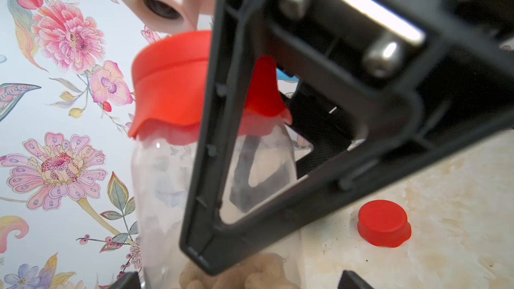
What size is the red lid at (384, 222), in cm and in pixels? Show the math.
Physical size ≈ 7.0 cm
Edges: (383, 246), (386, 200)
Size in pixels = sqrt((386 - 383)^2 + (246 - 200)^2) = 46 px
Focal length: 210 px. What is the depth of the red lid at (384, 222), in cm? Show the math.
Depth = focal length * physical size / size in pixels = 210 * 7.0 / 46 = 32.0 cm
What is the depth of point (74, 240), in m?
0.419
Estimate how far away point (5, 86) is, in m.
0.357
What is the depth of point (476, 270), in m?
0.256
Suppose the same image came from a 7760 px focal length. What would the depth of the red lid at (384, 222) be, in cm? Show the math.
Depth = focal length * physical size / size in pixels = 7760 * 7.0 / 46 = 1180.9 cm
